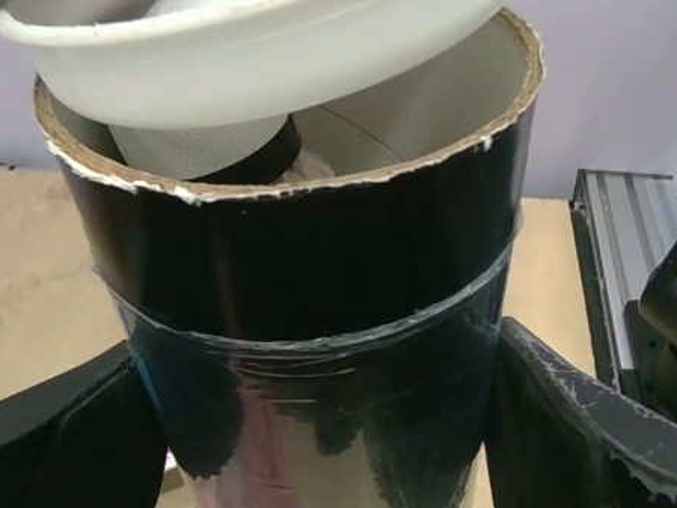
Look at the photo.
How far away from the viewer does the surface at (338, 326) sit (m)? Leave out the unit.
0.080
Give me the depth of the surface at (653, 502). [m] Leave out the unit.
0.067
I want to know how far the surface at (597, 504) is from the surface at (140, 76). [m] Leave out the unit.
0.075
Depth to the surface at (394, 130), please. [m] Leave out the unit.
0.119
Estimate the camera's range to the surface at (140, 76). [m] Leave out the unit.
0.065
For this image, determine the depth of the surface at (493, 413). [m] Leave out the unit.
0.124
